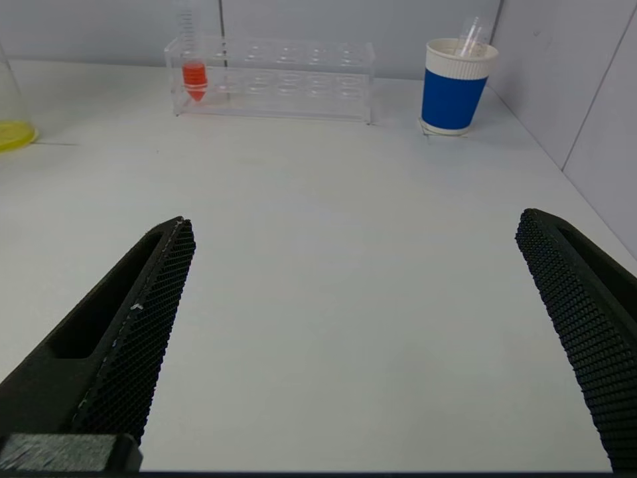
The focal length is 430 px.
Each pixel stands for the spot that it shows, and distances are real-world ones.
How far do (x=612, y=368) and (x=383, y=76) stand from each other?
655 mm

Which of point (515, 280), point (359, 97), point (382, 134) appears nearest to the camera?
point (515, 280)

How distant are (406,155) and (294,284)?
0.229 metres

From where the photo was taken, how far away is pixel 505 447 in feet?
0.706

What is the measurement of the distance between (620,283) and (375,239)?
25.3 centimetres

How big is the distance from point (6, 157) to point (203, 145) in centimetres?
18.8

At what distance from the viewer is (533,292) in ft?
0.997

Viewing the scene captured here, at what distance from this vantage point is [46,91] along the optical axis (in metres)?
0.561

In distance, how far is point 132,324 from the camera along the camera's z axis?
85 millimetres

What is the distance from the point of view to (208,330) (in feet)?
0.873

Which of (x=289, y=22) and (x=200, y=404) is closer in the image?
(x=200, y=404)

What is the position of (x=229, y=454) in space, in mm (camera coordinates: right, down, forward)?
(-43, 104, 208)

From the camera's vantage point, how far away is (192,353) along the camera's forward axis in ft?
0.831

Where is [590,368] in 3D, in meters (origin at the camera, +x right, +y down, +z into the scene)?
(0.058, 0.027, 0.090)

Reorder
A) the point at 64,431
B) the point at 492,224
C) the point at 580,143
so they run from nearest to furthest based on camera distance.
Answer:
the point at 64,431
the point at 492,224
the point at 580,143

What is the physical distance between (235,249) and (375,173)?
0.171 m

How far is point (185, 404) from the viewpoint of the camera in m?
0.227

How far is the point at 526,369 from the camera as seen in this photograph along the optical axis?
253 millimetres

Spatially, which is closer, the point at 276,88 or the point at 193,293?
the point at 193,293

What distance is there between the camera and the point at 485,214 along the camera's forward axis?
38.0 cm

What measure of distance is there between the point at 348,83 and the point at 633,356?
1.804 feet

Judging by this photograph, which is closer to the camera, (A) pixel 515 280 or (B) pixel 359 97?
(A) pixel 515 280

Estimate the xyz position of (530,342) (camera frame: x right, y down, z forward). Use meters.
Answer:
(0.134, 0.065, 0.270)
